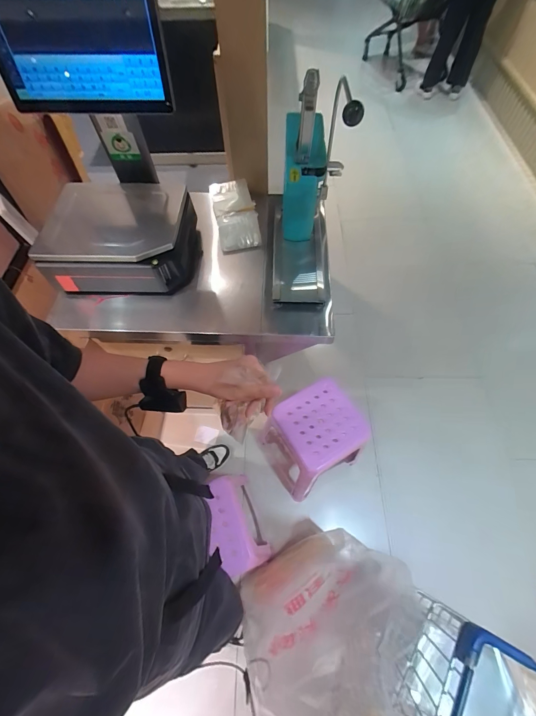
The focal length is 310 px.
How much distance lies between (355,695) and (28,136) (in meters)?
1.834

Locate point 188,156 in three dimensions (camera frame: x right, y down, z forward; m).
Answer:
(-0.555, -1.396, 2.110)

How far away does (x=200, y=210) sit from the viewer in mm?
1036

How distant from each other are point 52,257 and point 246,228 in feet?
1.787

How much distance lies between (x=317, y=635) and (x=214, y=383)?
69.0 cm

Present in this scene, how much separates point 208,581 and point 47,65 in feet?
3.642

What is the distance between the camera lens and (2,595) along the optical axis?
0.202 m

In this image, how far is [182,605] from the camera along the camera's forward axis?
0.416 meters

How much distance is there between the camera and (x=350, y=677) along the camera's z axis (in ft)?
1.629

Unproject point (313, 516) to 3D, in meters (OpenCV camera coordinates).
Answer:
(0.194, 0.672, 1.302)

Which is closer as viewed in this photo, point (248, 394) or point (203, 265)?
point (248, 394)

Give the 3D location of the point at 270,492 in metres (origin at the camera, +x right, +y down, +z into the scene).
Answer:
(0.013, 0.601, 1.373)

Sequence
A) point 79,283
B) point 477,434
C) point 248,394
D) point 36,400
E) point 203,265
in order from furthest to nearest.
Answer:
point 477,434 → point 203,265 → point 79,283 → point 248,394 → point 36,400

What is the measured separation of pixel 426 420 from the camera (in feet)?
4.820

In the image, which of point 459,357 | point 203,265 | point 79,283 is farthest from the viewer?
point 459,357

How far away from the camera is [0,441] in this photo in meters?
0.222

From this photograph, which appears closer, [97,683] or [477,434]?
[97,683]

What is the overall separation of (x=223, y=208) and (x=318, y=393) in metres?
0.739

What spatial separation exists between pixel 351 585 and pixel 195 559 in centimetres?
51.7

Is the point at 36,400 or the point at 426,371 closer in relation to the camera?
the point at 36,400

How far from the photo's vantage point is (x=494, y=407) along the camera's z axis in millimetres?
1489

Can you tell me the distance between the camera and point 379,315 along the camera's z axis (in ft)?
5.677

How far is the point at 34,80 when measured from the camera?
2.281 ft
